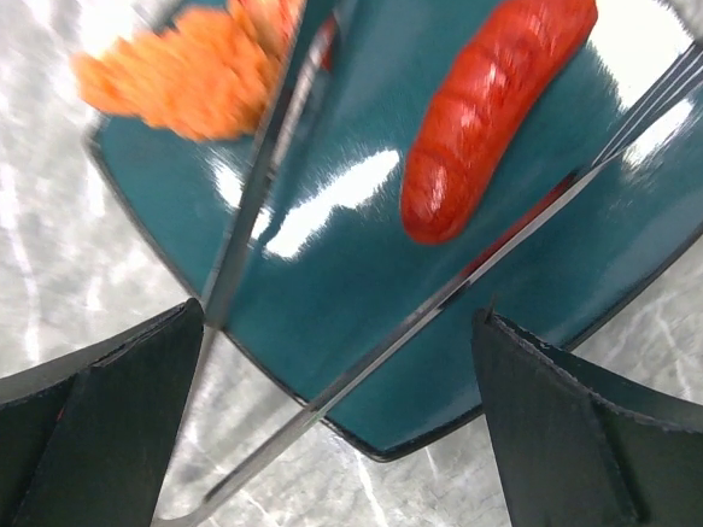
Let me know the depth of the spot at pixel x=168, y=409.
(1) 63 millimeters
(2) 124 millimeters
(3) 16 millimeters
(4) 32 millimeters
(2)

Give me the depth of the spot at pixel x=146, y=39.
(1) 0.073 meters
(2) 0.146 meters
(2)

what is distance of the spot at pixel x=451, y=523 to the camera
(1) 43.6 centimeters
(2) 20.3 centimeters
(2)

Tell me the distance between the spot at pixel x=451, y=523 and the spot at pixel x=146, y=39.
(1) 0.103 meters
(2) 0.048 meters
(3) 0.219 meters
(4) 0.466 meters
(3)

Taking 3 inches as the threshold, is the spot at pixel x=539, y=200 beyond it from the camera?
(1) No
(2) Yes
(2)

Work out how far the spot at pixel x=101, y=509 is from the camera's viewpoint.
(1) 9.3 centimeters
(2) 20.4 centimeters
(1)

